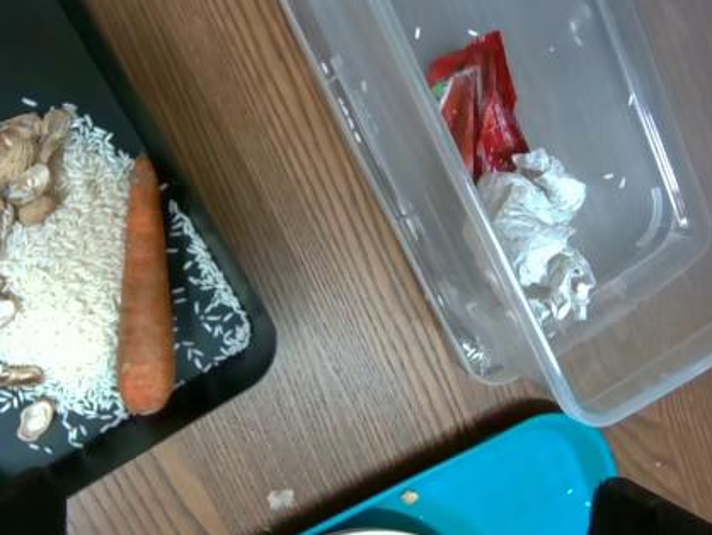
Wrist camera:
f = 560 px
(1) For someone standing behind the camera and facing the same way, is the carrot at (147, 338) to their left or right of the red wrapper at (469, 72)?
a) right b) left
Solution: b
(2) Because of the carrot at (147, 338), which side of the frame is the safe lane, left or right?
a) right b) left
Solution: a
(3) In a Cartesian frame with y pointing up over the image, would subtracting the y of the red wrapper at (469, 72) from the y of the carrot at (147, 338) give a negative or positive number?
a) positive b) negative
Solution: b
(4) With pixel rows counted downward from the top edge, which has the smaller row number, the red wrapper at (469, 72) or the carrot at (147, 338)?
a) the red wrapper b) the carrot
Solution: a
